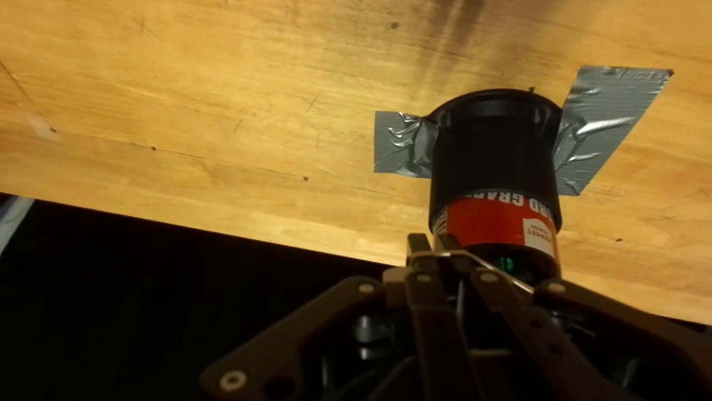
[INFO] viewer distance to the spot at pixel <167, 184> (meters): 0.411
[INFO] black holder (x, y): <492, 150>
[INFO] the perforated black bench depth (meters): no perforated black bench visible
